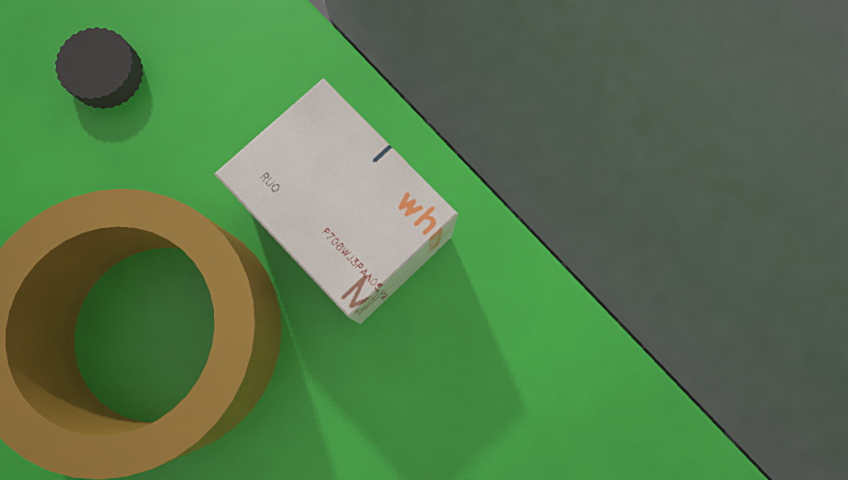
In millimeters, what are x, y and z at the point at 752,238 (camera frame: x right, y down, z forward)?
(333, -2, 654)

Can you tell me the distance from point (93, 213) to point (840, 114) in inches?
18.52

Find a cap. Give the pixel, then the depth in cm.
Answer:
[99, 68], 29.3 cm

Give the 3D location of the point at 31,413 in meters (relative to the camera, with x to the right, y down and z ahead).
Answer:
(-0.140, 0.062, 0.231)

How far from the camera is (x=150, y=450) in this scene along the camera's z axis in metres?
0.23

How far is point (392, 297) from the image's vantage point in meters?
0.29

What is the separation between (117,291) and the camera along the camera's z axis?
28.7 cm

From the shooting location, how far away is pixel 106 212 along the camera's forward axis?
24.4 centimetres

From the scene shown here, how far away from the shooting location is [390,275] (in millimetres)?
239

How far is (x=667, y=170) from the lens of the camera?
692 mm

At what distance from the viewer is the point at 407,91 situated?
4.150ft

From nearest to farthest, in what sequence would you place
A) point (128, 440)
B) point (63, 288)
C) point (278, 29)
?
point (128, 440), point (63, 288), point (278, 29)

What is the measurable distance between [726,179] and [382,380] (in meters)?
0.47

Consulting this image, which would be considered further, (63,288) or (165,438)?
(63,288)

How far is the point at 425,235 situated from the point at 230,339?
81 millimetres

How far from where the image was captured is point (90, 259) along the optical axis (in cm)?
26.9

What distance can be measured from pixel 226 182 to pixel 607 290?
100.5cm

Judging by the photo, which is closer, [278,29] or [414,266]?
[414,266]
